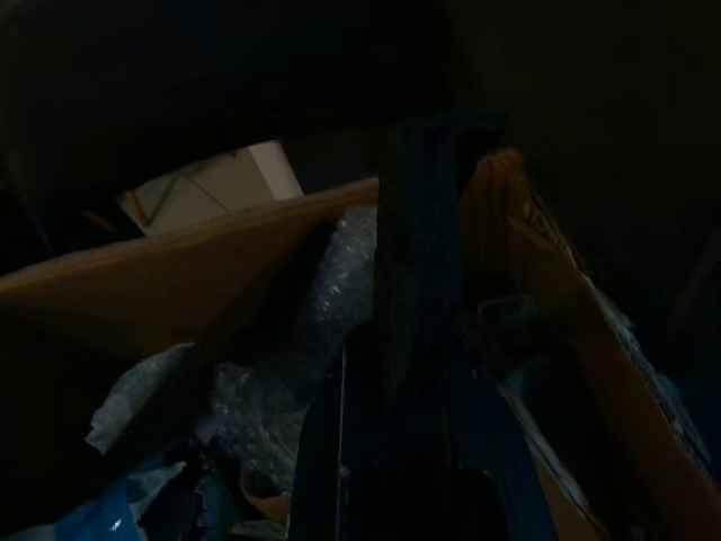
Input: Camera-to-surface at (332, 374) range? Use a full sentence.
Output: The range from the camera to the surface at (332, 374) is 0.076 meters.
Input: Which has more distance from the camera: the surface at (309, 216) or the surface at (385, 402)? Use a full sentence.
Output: Between the surface at (385, 402) and the surface at (309, 216), the object deeper in the scene is the surface at (309, 216).
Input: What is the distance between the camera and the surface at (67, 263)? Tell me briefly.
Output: The surface at (67, 263) sits 0.373 meters from the camera.
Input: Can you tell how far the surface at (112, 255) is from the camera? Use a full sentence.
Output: The range from the camera to the surface at (112, 255) is 0.367 meters.
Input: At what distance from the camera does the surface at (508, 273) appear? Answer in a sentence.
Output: The distance between the camera and the surface at (508, 273) comes out to 0.387 meters.
